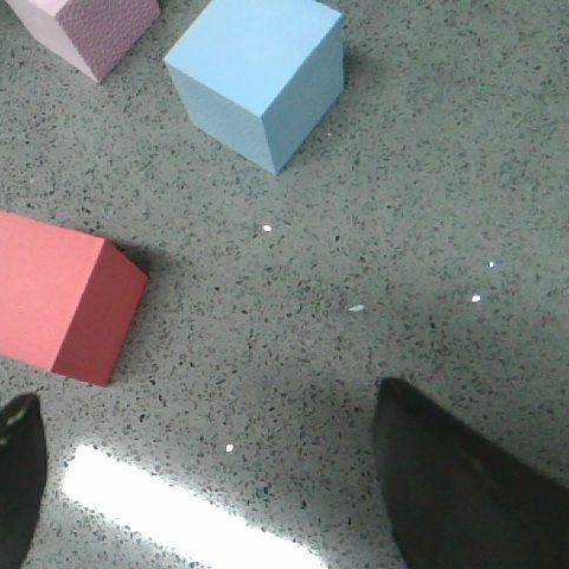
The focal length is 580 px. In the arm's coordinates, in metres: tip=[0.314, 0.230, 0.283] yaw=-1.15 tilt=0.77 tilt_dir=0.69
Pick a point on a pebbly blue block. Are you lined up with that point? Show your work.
Pebbly blue block: pixel (256, 68)
Where the gripper would land, going straight down: (311, 468)
Gap right in the image ≈ -0.002 m
Gap up in the image ≈ 0.167 m
Image right, in the arm's axes = (cos(yaw), sin(yaw)) = (cos(-1.15), sin(-1.15)) = (0.408, -0.913)
Image up, in the arm's axes = (-sin(yaw), cos(yaw)) = (0.913, 0.408)
Move = gap right * image right + gap up * image up = -0.002 * (0.408, -0.913) + 0.167 * (0.913, 0.408) = (0.152, 0.070) m
Goal = tip + move = (0.314, 0.230) + (0.152, 0.070) = (0.466, 0.300) m
Distance to move = sqrt(0.152^2 + 0.070^2) = 0.167 m
Lined up (within 0.02 m)? 0.167 >= 0.02, so no
